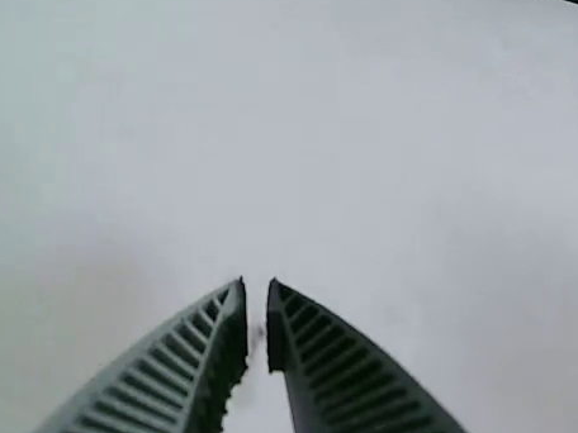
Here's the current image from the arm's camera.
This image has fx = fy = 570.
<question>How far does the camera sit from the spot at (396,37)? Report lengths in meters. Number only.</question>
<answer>0.32</answer>
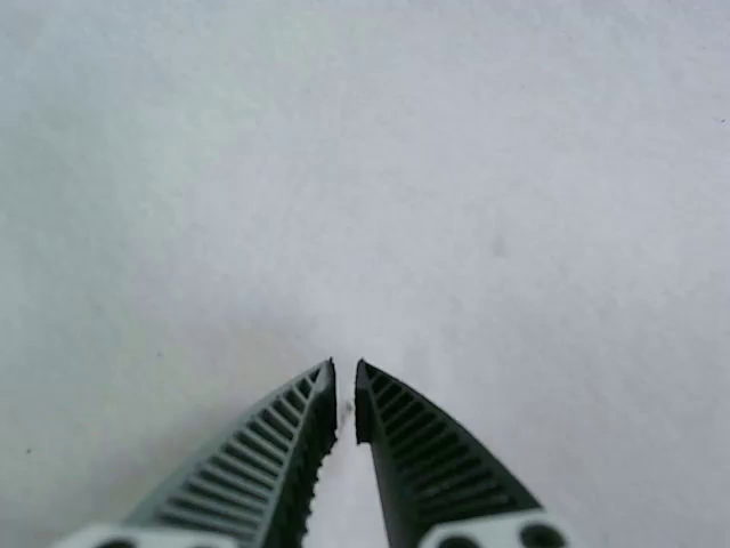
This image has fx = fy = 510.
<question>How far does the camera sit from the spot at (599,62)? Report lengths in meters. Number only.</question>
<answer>0.23</answer>
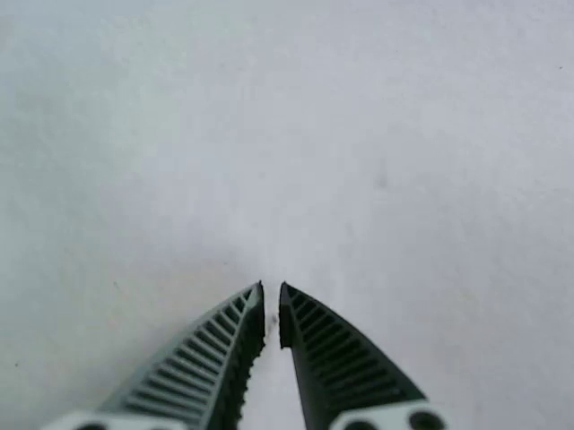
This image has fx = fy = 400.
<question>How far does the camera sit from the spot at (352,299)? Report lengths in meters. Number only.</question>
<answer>0.16</answer>
